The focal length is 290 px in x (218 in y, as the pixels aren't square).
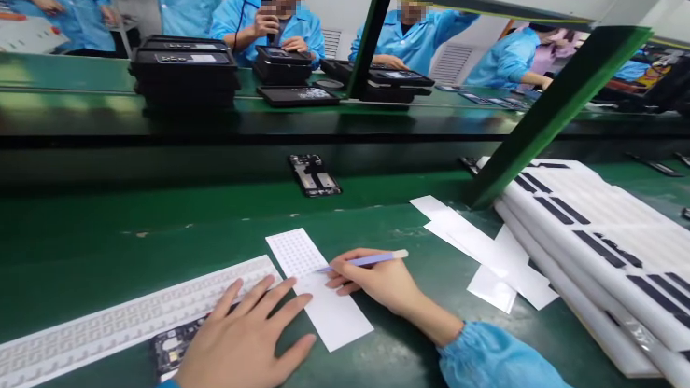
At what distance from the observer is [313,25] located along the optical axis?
1169mm

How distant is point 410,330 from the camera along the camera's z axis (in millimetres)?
378

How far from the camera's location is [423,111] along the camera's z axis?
1.180 meters

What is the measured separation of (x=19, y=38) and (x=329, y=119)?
119.7cm

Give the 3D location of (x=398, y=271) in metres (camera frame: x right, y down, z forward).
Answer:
(0.065, 0.121, 0.374)

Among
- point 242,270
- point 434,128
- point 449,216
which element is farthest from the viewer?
point 434,128

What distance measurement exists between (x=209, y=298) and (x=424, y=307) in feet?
0.817

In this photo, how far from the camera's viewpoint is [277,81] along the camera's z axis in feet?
3.105

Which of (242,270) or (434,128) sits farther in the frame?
(434,128)

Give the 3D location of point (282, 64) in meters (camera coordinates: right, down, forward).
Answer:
(-0.207, -0.571, 0.906)

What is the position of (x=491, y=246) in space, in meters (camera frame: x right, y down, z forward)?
(0.248, 0.114, 0.526)

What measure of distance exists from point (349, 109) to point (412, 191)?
0.585 meters

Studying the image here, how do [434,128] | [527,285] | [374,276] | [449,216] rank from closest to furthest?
1. [374,276]
2. [527,285]
3. [449,216]
4. [434,128]

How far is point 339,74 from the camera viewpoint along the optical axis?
1063mm

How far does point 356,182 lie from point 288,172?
0.146 meters

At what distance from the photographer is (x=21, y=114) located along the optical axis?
982mm

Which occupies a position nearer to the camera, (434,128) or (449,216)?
(449,216)

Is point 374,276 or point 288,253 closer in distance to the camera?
point 374,276

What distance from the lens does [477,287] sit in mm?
452

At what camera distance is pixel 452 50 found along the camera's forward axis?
103.42 inches

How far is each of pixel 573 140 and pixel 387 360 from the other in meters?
2.249

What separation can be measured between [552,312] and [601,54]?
448 mm

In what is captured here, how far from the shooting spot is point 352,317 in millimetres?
374
